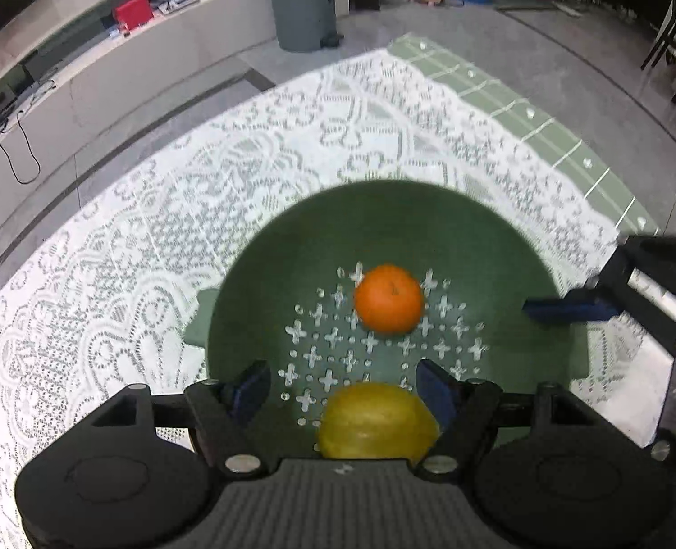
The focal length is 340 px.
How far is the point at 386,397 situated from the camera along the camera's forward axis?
172 millimetres

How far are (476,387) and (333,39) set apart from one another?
1.42m

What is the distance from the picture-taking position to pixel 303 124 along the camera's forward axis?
343mm

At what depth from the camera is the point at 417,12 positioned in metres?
1.34

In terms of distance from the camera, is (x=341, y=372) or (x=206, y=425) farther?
(x=341, y=372)

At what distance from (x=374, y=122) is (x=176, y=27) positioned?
117.5 cm

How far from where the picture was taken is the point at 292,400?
0.726ft

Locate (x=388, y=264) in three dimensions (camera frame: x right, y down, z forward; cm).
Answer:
(3.8, -0.8, 25.1)

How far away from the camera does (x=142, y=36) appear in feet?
2.79

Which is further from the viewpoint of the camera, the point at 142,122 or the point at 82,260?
the point at 142,122

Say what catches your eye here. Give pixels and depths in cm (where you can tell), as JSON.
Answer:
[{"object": "mandarin", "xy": [388, 298], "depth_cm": 21.3}, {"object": "yellow-green pear", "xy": [377, 425], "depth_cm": 16.0}, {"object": "green perforated colander", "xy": [269, 255], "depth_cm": 19.7}, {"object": "white lace tablecloth", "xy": [115, 255]}]

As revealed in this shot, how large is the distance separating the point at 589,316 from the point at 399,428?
0.11m

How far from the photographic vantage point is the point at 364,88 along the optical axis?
368 millimetres

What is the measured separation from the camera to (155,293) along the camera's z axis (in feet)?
0.87

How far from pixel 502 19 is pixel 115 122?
2.08 m

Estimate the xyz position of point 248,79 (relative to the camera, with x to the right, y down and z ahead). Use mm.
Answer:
(-338, -740, 1082)

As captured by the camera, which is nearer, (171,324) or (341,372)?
(341,372)

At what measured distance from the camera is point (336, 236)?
0.22 metres
